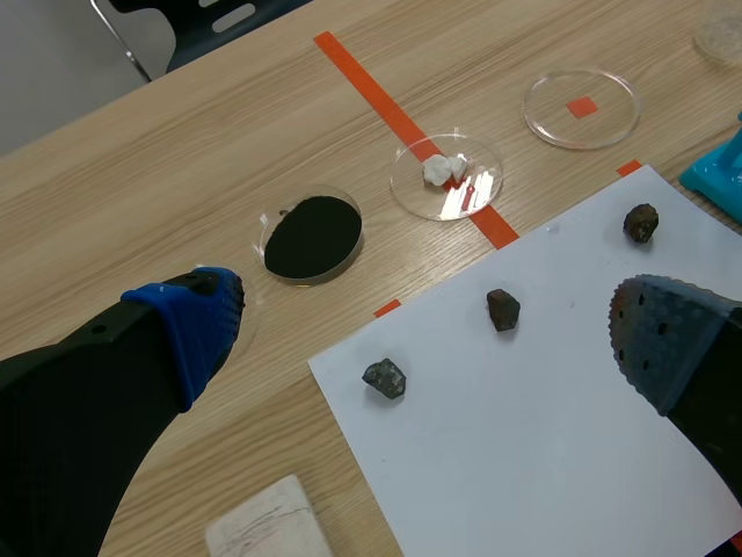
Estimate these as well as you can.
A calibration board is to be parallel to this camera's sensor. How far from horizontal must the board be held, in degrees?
30
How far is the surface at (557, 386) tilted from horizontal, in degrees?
0
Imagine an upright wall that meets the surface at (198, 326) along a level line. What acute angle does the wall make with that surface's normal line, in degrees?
89
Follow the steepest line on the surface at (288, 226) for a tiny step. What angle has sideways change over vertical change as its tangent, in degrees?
85
